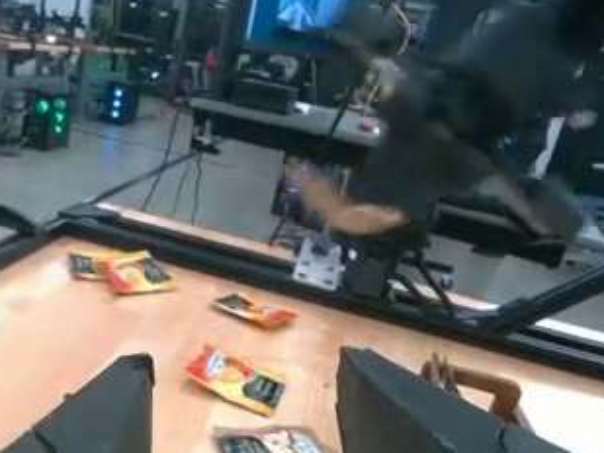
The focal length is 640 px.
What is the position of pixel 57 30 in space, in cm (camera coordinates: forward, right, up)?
(474.2, -190.3, 154.1)

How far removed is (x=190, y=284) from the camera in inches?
26.90

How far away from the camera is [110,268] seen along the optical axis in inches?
25.30

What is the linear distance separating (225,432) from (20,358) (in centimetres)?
16.8

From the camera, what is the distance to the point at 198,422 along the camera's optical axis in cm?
43.6

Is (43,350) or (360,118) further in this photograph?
(360,118)

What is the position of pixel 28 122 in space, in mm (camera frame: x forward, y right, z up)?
(4788, -2179, 843)

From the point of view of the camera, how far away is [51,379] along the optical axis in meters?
0.43

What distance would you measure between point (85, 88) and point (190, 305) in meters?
5.16

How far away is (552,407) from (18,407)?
0.48m

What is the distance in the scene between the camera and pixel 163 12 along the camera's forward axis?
501.3 cm

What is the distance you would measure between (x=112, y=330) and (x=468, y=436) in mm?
499

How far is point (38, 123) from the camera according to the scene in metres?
4.83

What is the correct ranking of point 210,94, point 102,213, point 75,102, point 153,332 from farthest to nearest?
point 75,102
point 210,94
point 102,213
point 153,332

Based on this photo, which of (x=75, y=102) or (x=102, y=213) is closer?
(x=102, y=213)

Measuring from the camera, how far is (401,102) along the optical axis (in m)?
0.37

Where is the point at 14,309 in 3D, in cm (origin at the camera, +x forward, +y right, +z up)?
(51.9, -25.2, -7.3)

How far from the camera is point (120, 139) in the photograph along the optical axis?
5421 millimetres

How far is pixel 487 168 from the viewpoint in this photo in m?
0.38

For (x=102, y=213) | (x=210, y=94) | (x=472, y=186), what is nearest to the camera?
(x=472, y=186)

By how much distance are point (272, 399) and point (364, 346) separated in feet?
0.57

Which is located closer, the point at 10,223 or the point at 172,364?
the point at 172,364

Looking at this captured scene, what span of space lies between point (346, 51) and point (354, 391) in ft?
1.04
